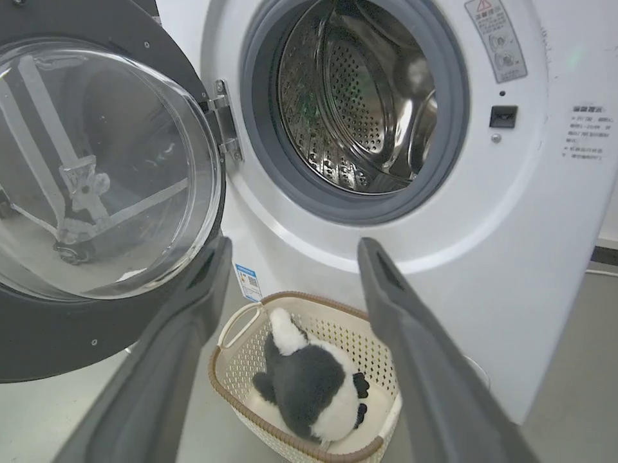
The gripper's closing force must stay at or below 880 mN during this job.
i need the depth for the door at [37, 340]
34.0 centimetres
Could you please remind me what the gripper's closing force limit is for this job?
The gripper's closing force limit is 880 mN.
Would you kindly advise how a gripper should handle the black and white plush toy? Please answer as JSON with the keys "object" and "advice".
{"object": "black and white plush toy", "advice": "Grip it gently around the middle of its soft body, then lift it straight up so it clears the basket rim."}
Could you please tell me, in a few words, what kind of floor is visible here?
A smooth, light grey floor
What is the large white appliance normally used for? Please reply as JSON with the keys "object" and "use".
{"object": "front-loading washing machine", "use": "washing clothes and other laundry"}
